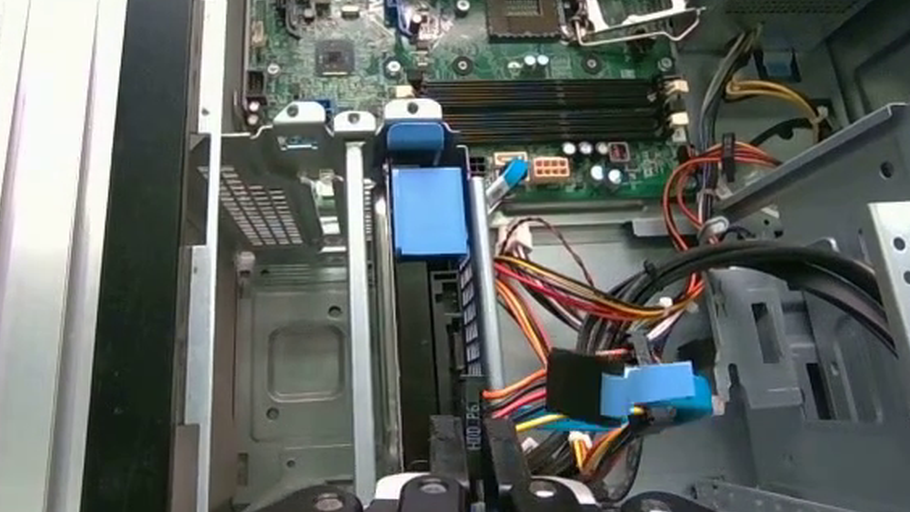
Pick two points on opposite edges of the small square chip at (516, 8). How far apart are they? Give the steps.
Real size ≈ 4.2 cm
Endpoints: (486, 8), (557, 8)
Apparent size = 557 - 486 = 71 px
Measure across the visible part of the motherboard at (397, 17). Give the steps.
Real size ≈ 22.6 cm
Endpoints: (250, 17), (649, 17)
Apparent size = 649 - 250 = 399 px
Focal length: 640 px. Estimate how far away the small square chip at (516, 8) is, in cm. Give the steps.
Distance from the camera = focal length × real size / apparent size = 640 × 4.2 / 71 = 37.9 cm
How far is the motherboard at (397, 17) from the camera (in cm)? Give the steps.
Distance from the camera = focal length × real size / apparent size = 640 × 22.6 / 399 = 36.3 cm
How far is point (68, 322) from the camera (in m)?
0.32
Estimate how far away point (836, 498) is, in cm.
25.7
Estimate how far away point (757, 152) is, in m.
0.32
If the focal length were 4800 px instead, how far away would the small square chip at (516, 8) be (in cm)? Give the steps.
Distance from the camera = focal length × real size / apparent size = 4800 × 4.2 / 71 = 283.9 cm
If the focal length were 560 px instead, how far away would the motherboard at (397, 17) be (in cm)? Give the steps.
Distance from the camera = focal length × real size / apparent size = 560 × 22.6 / 399 = 31.7 cm
